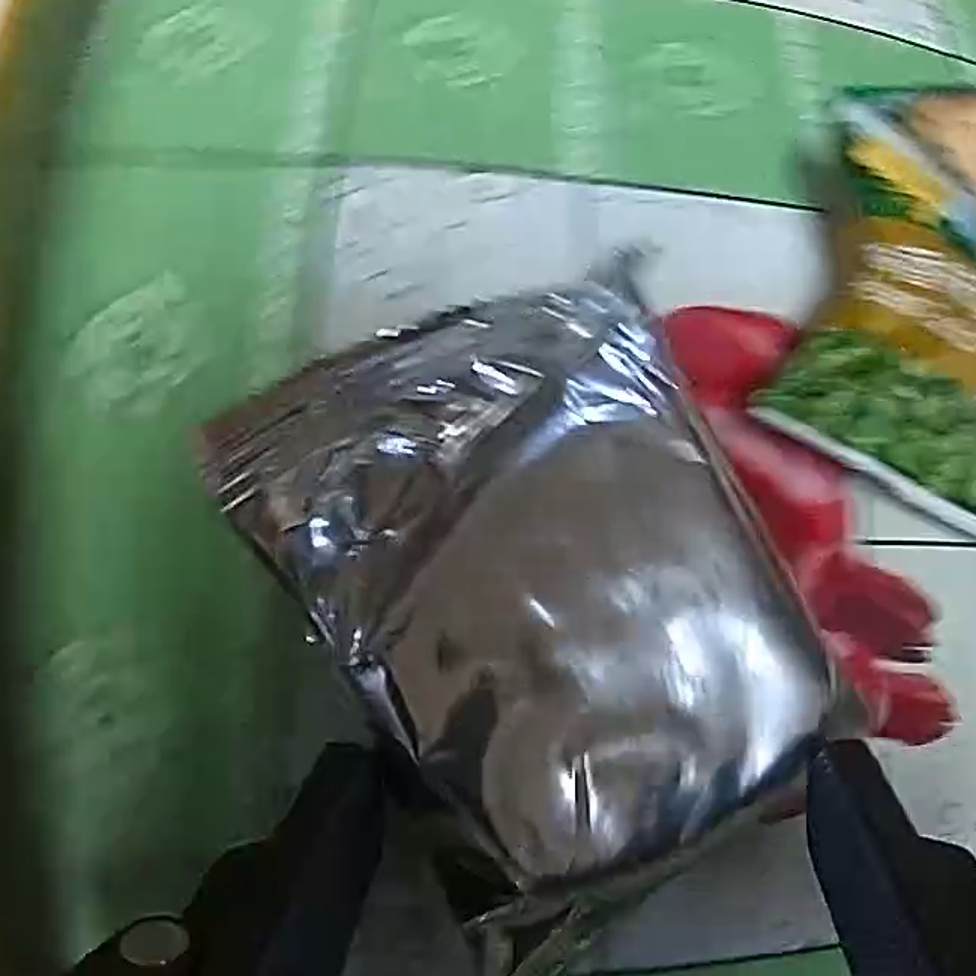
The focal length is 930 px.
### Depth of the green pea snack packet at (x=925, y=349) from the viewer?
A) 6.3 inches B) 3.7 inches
A)

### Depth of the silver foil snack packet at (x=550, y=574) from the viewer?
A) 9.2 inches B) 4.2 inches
B)

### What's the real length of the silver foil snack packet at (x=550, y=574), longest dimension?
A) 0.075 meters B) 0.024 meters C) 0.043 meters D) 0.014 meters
A)

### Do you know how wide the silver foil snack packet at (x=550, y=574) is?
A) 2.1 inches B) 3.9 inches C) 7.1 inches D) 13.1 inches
A)

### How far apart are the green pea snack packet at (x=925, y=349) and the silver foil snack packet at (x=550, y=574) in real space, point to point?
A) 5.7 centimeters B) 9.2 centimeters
B)

